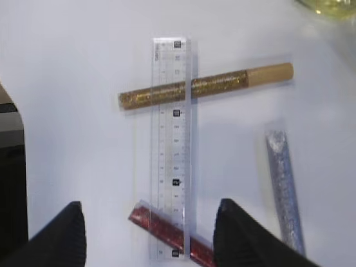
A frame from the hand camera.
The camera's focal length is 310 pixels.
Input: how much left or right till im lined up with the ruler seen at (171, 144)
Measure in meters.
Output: Right by 0.020m.
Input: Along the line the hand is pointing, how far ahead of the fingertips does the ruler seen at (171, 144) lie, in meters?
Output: Roughly 0.122m.
